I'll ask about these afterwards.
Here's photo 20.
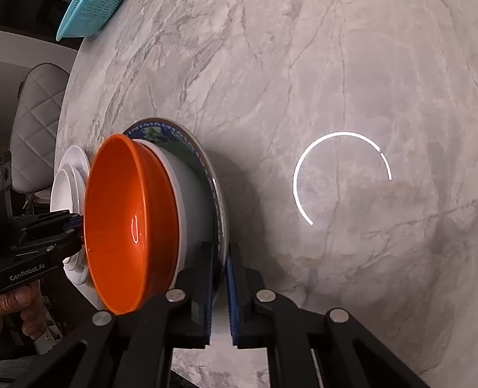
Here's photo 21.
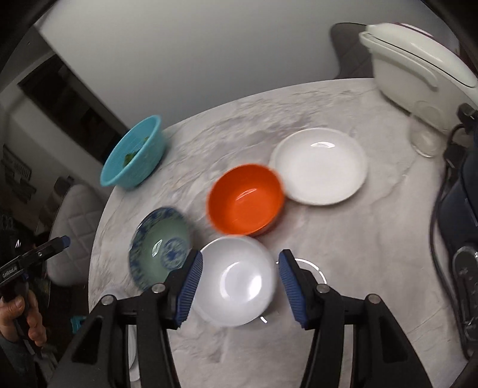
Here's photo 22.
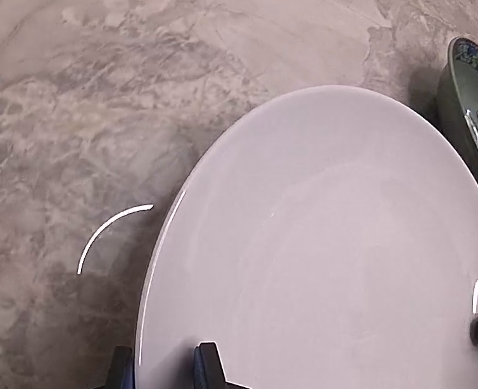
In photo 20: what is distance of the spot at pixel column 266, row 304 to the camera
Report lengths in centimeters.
7.6 centimetres
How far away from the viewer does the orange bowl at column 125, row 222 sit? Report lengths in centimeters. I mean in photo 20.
16.9 centimetres
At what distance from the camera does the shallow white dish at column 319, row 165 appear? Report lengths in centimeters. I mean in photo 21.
27.4 centimetres
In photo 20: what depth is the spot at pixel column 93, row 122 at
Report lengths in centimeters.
31.1 centimetres
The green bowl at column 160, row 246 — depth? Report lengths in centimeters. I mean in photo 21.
31.1 centimetres
